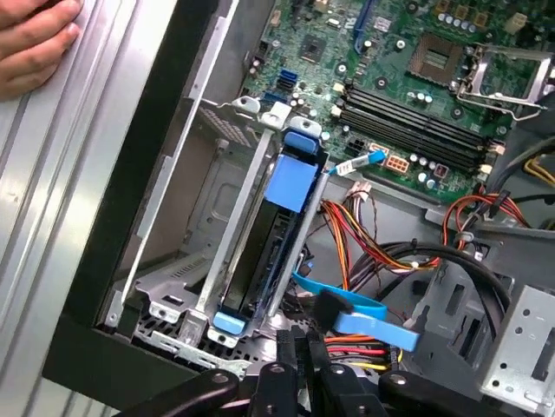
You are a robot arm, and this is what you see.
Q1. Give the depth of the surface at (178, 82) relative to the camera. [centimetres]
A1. Maybe 16.9 centimetres.

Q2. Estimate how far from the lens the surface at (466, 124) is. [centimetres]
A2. I'd say 31.4 centimetres.

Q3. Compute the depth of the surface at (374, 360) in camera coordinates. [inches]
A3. I'd estimate 6.5 inches.

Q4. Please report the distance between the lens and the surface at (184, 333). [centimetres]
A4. Around 19.0 centimetres.

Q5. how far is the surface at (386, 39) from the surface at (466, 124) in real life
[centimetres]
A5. My estimate is 10.8 centimetres.

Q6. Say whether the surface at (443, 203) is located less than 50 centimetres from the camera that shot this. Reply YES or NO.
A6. YES

